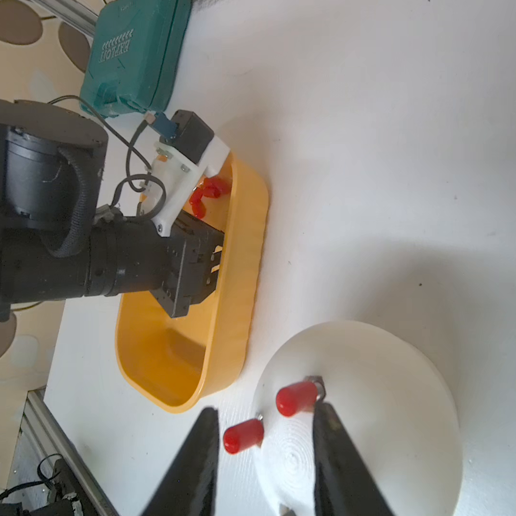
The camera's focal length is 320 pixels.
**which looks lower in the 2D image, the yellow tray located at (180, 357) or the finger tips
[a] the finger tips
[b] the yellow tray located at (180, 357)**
[a] the finger tips

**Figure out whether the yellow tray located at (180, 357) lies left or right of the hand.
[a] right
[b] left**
[b] left

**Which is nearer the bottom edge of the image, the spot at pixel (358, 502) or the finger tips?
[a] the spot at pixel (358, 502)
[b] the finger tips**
[a] the spot at pixel (358, 502)

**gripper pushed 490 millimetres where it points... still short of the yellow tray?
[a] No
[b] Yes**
[a] No

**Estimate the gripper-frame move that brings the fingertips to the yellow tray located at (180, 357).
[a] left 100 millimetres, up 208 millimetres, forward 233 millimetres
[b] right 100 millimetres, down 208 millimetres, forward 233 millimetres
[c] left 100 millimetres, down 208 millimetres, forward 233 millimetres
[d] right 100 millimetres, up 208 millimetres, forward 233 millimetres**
[c] left 100 millimetres, down 208 millimetres, forward 233 millimetres

